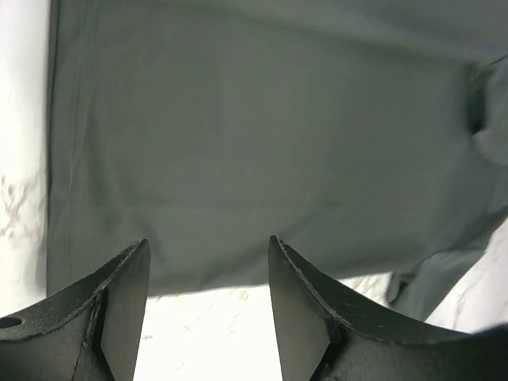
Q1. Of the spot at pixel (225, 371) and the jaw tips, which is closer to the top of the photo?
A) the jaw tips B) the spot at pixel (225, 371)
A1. A

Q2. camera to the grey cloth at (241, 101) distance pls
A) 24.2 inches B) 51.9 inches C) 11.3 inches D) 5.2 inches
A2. C

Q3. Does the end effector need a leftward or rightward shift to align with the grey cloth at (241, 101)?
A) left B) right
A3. B

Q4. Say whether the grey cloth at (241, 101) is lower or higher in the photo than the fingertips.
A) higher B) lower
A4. A

